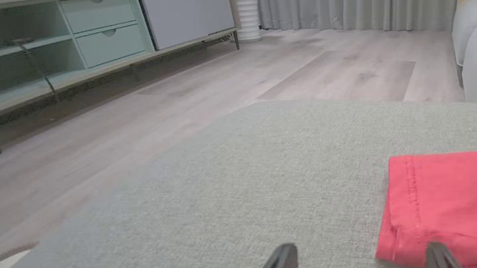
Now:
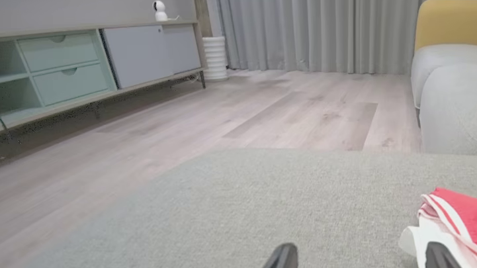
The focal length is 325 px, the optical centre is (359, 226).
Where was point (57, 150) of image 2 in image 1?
[102, 112]
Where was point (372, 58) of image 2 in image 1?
[410, 14]
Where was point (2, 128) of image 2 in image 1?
[50, 90]
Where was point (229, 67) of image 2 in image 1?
[262, 27]
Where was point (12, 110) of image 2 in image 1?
[58, 73]
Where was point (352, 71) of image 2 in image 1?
[388, 28]
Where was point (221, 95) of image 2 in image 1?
[255, 56]
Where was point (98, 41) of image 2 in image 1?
[135, 1]
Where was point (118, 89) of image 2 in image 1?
[155, 51]
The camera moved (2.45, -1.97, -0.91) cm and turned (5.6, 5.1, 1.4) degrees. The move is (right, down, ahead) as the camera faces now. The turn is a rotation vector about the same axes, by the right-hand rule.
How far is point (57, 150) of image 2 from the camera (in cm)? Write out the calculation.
Same point in image 1: (102, 112)
Lens distortion: too large to triangulate
Depth by eye ≈ 143.7 cm
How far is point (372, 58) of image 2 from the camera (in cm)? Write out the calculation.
Same point in image 1: (410, 14)
Lens distortion: too large to triangulate
Depth by eye ≈ 331.2 cm
